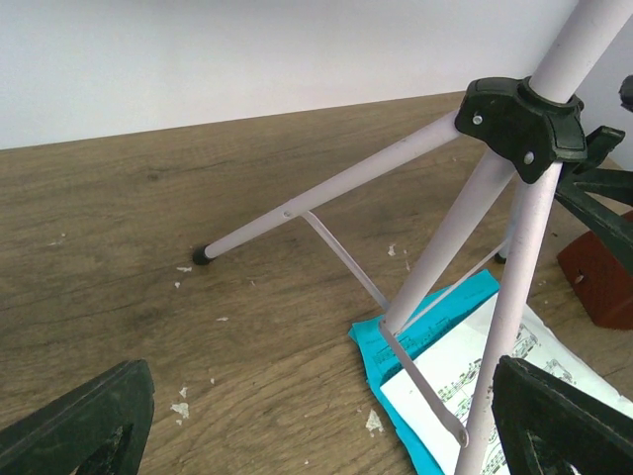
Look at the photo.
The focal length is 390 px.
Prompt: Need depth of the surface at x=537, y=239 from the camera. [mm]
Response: Looks like 180 mm.

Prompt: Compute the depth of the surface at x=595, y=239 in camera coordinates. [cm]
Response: The depth is 44.4 cm.

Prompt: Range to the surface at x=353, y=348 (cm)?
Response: It's about 37.7 cm away.

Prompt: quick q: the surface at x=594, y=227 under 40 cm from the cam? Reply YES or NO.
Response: YES

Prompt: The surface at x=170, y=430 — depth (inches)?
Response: Roughly 12.1 in.

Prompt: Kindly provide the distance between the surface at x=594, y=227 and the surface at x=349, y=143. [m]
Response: Around 0.418 m, point to point.

